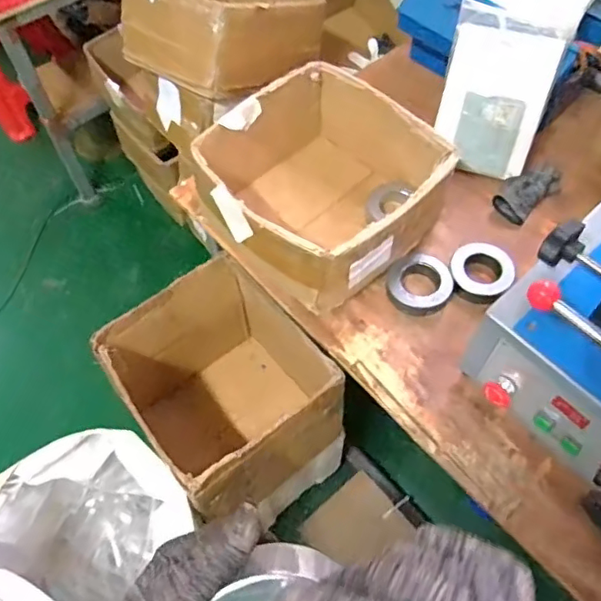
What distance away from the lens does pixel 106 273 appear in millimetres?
1815

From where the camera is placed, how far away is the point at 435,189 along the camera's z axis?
892 millimetres

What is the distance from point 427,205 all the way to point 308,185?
0.254 metres

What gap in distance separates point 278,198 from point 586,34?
2.052 ft

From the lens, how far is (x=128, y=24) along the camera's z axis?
114.4 centimetres

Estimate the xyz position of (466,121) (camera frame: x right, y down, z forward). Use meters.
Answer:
(0.300, -0.323, 1.028)

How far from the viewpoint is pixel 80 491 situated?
3.654 feet

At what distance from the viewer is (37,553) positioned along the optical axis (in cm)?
104.8

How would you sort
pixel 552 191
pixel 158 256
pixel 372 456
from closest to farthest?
pixel 552 191, pixel 372 456, pixel 158 256

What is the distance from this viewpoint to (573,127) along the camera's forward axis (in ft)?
3.662

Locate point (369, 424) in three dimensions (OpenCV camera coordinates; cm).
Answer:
(17.4, 31.3, 144.3)

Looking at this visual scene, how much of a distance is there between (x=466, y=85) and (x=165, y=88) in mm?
643

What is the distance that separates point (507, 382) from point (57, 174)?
6.412 feet

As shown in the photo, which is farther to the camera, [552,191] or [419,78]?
[419,78]

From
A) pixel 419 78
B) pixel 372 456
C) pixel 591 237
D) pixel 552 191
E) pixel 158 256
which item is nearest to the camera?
pixel 591 237

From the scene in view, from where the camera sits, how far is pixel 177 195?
3.534 feet

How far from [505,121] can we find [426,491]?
0.850m

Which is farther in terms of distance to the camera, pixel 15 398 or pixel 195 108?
pixel 15 398

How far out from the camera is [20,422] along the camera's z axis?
4.954 feet

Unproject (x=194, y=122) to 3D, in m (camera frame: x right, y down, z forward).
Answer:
(-0.220, -0.368, 1.161)

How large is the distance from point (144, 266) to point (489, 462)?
4.385 ft

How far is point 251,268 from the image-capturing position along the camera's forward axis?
3.184 feet

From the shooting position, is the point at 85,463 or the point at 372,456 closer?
the point at 85,463
